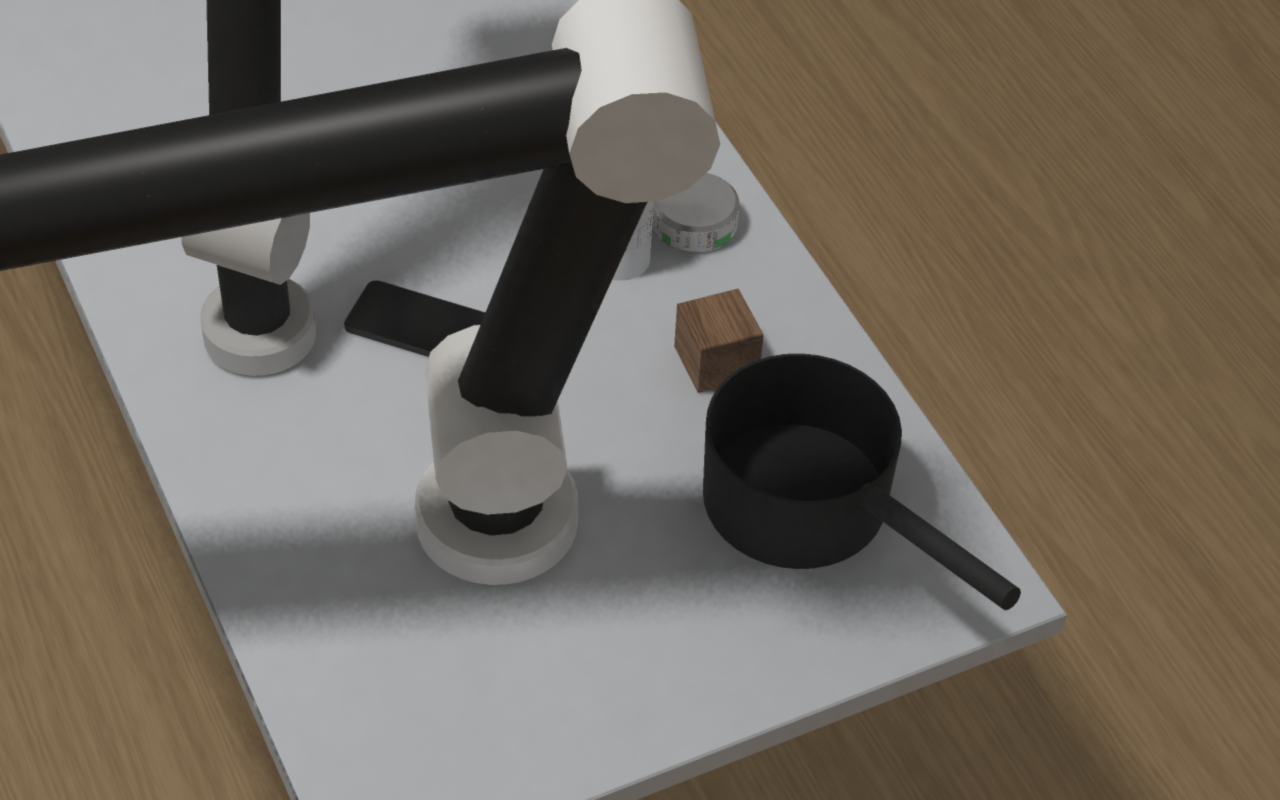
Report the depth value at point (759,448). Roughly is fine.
219 cm
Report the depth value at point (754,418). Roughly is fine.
219 cm
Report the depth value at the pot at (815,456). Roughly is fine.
219 cm
